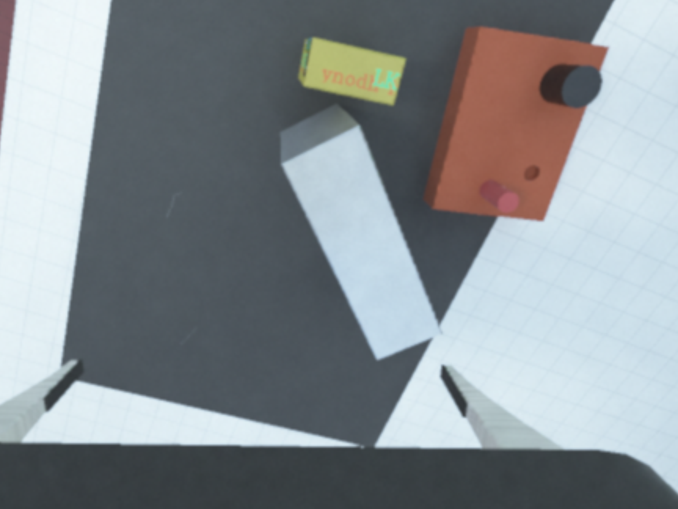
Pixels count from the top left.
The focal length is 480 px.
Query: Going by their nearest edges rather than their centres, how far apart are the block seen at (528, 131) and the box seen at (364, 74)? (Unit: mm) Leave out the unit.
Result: 45
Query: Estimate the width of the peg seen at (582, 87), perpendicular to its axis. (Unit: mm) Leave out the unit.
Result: 19
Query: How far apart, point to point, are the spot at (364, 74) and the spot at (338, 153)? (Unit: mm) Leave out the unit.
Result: 38
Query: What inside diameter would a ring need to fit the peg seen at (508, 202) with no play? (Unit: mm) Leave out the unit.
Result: 11
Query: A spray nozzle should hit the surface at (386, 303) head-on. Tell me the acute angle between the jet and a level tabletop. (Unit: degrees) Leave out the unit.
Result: 90
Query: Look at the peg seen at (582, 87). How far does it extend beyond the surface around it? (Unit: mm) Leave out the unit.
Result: 23
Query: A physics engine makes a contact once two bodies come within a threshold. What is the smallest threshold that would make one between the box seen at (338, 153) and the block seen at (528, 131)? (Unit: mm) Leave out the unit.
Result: 27
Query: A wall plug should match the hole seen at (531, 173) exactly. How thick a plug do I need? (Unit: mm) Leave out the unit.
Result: 9
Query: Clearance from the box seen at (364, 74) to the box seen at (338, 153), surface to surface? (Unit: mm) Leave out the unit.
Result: 9
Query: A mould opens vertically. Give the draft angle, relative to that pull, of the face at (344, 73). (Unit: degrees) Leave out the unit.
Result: 90
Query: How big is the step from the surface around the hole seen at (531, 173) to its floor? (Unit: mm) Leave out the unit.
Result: 5
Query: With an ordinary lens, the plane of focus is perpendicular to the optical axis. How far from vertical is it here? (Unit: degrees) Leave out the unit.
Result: 66
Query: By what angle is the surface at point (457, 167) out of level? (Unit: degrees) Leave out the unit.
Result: 0
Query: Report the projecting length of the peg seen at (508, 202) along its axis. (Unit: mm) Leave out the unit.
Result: 27
